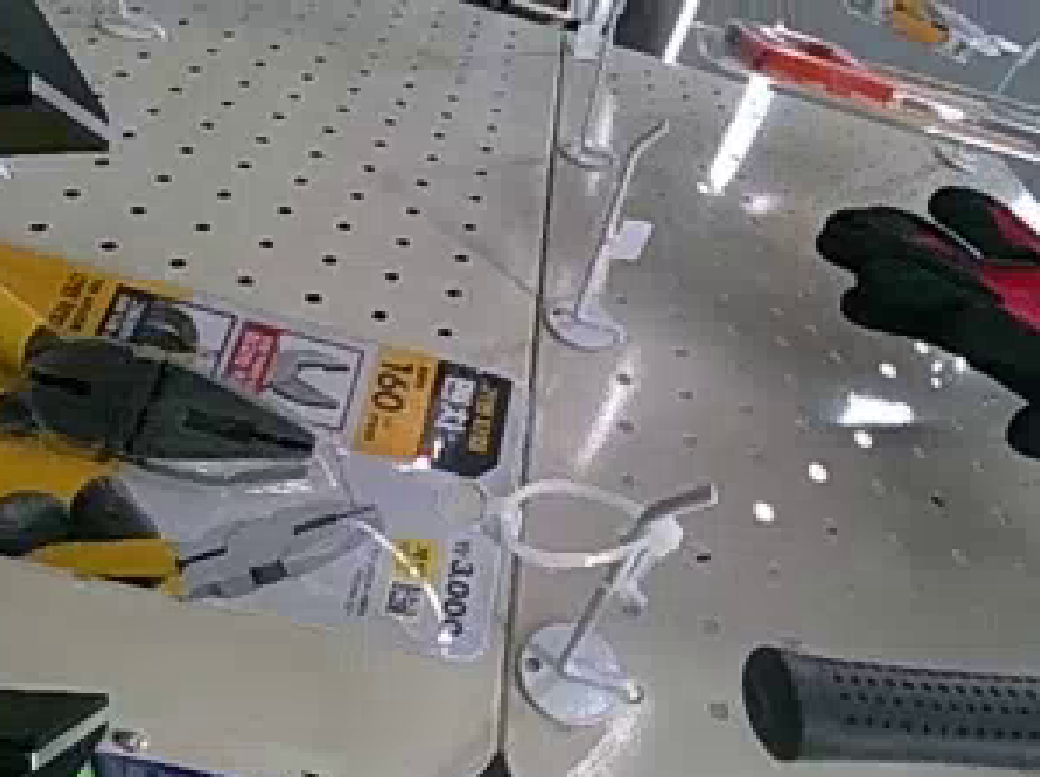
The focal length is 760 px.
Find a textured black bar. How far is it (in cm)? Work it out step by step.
Location: (835, 708)
Edges: (976, 764), (981, 674)
Span in the image = sqrt((981 - 976)^2 + (764 - 674)^2) = 90 px
Real span: about 2.0 cm
Distance = focal length * real span / span in the image = 760 * 2.0 / 90 = 16.9 cm
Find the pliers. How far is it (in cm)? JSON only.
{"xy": [131, 407], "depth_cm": 15.4}
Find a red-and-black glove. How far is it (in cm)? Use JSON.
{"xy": [971, 288], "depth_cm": 28.5}
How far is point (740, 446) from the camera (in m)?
0.321
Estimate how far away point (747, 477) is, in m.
0.309
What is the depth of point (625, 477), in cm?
29.5
